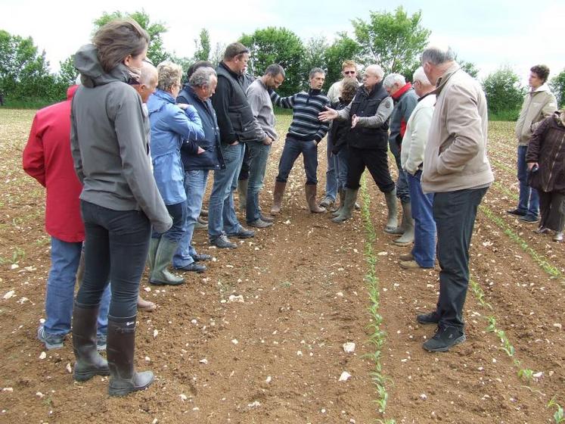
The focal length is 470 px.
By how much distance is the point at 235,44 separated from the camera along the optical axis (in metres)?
5.78

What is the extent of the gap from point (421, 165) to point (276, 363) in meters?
2.91

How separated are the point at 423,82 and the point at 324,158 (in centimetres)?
914

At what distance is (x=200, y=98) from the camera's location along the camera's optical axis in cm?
513

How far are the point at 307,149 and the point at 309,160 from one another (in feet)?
0.62

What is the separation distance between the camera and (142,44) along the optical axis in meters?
2.88

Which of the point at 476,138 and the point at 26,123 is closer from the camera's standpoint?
the point at 476,138

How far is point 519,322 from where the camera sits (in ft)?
14.4

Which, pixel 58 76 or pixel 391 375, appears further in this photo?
pixel 58 76

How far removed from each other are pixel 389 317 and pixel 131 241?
268 cm

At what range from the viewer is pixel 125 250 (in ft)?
9.40

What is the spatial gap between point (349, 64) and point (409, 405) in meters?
5.63

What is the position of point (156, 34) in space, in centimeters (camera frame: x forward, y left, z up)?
(6625, 1788, 2526)

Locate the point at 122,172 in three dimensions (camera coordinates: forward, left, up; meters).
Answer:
(2.80, 0.96, 0.24)

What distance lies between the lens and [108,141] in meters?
2.78

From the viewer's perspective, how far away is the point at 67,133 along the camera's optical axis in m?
3.36

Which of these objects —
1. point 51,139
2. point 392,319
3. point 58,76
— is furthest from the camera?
point 58,76

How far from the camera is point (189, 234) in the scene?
524 cm

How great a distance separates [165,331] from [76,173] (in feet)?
5.17

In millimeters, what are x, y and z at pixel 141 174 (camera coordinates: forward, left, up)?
(2760, 834, 222)

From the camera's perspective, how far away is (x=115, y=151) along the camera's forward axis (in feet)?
9.20

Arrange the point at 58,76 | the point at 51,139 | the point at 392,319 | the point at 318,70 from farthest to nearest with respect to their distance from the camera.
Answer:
the point at 58,76 → the point at 318,70 → the point at 392,319 → the point at 51,139

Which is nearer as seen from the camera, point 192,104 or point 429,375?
point 429,375
